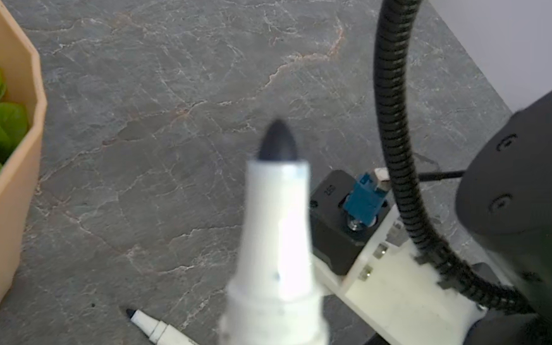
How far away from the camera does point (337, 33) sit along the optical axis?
510mm

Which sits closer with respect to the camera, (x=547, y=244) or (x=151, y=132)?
(x=547, y=244)

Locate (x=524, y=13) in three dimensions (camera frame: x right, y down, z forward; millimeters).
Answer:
(343, -200, 645)

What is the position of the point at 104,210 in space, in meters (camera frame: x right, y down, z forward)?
(-0.109, 0.023, 0.265)

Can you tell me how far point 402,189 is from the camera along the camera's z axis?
0.379 feet

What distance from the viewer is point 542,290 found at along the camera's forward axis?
0.103 meters

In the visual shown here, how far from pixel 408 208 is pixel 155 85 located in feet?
0.893

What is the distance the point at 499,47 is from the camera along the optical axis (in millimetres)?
672

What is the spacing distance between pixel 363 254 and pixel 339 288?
0.052 feet

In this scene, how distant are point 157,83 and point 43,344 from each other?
0.671ft

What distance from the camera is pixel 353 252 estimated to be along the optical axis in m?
0.168

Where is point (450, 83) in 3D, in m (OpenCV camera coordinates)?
(0.216, -0.099, 0.564)

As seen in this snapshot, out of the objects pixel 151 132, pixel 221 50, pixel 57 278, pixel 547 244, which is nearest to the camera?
pixel 547 244

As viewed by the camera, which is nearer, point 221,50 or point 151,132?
point 151,132

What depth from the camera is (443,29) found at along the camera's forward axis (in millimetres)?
641

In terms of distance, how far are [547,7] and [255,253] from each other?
0.714 meters

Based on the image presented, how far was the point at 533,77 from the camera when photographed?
0.638 metres

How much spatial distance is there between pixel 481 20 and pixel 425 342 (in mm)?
643

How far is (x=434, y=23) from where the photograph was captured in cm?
63.8

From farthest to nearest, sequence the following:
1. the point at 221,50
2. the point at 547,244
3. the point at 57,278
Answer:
the point at 221,50 → the point at 57,278 → the point at 547,244

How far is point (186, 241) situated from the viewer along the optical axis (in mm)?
277

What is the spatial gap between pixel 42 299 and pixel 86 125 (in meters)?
0.121
